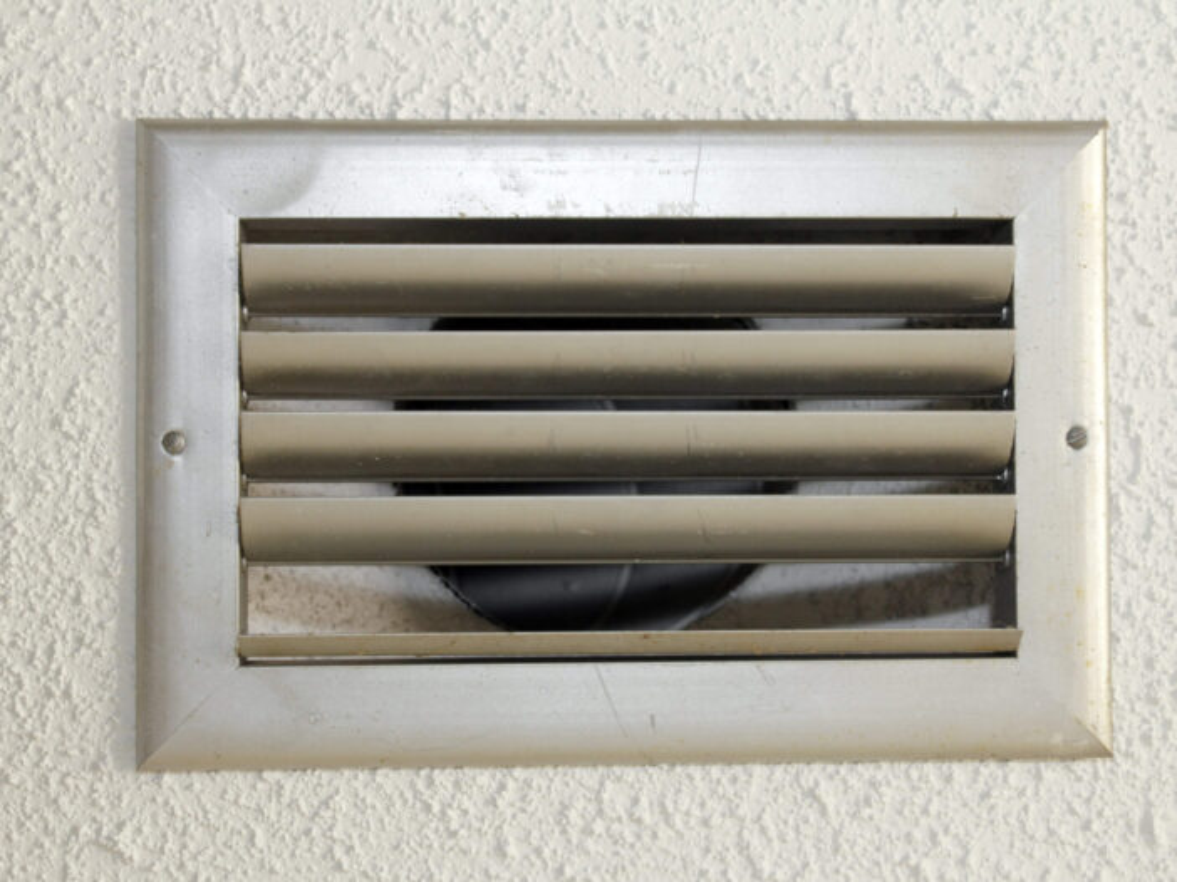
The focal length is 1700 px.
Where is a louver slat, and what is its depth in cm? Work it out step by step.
Location: (626, 641)
Edges: (237, 648), (1015, 641)
Apparent size = √((1015 − 237)² + (648 − 641)²) = 778 px
True size ≈ 23.7 cm
Distance from the camera = focal length × true size ÷ apparent size = 1700 × 23.7 ÷ 778 = 51.8 cm
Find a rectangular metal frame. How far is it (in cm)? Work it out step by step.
Location: (621, 691)
Edges: (145, 456), (1104, 443)
Apparent size = √((1104 − 145)² + (456 − 443)²) = 959 px
True size ≈ 29.5 cm
Distance from the camera = focal length × true size ÷ apparent size = 1700 × 29.5 ÷ 959 = 52.3 cm
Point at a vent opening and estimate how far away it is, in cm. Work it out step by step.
Location: (624, 426)
Edges: (242, 426), (1006, 426)
Apparent size = 1006 − 242 = 764 px
True size ≈ 23.5 cm
Distance from the camera = focal length × true size ÷ apparent size = 1700 × 23.5 ÷ 764 = 52.3 cm
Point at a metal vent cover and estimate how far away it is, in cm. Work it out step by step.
Location: (669, 411)
Edges: (146, 431), (1099, 425)
Apparent size = √((1099 − 146)² + (431 − 425)²) = 953 px
True size ≈ 29.3 cm
Distance from the camera = focal length × true size ÷ apparent size = 1700 × 29.3 ÷ 953 = 52.3 cm
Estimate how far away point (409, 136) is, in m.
0.524
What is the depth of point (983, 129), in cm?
53.0
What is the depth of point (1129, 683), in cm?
53.1
